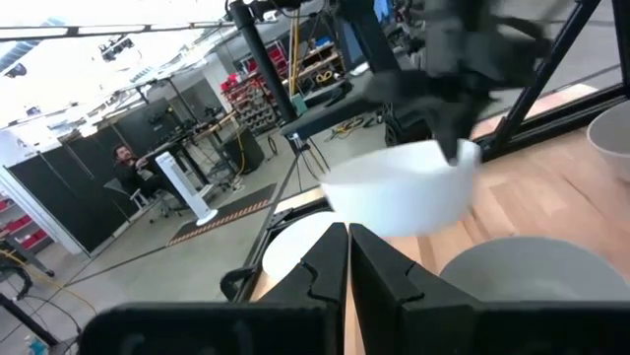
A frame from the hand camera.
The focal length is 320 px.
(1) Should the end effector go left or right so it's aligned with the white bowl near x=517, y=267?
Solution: Right.
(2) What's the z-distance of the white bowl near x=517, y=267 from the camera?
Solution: Looks like 35.0 cm.
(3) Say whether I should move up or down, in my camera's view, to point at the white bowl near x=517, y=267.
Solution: Down, as the camera sees it.
